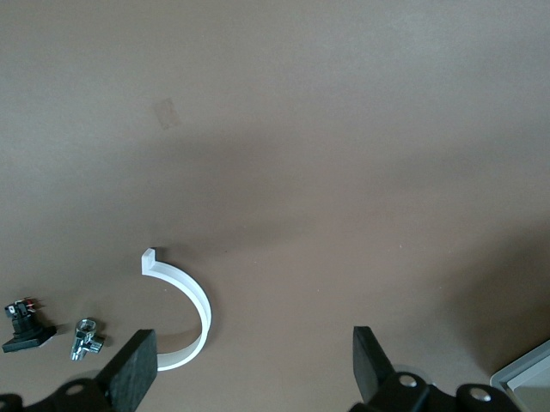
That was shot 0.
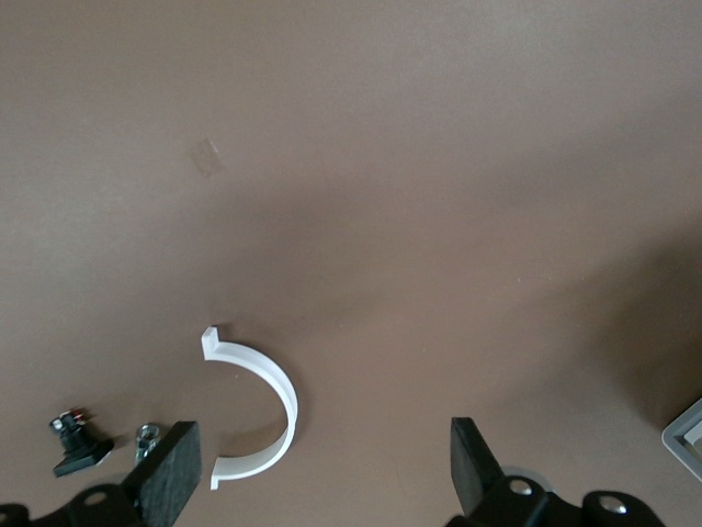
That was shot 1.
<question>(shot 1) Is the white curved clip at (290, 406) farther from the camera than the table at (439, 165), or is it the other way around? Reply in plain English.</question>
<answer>The more distant is the white curved clip.</answer>
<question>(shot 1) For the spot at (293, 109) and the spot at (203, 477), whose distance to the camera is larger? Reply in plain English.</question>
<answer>The farther one is the spot at (203, 477).</answer>
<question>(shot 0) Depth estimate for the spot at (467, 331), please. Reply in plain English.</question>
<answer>About 45.0 cm.</answer>
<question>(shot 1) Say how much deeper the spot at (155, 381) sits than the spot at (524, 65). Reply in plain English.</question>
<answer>That's about 10.0 cm.</answer>
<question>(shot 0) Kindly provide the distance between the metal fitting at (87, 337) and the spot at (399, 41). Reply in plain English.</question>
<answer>About 52.3 cm.</answer>
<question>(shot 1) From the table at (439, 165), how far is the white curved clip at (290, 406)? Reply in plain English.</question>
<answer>Roughly 28.1 cm.</answer>
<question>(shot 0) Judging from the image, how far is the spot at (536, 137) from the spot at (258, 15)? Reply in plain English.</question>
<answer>roughly 32.6 cm</answer>
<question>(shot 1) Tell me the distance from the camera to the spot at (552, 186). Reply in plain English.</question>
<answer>I'd estimate 38.3 cm.</answer>
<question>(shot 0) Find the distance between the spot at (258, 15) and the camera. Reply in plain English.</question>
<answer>The camera is 32.6 cm from the spot at (258, 15).</answer>
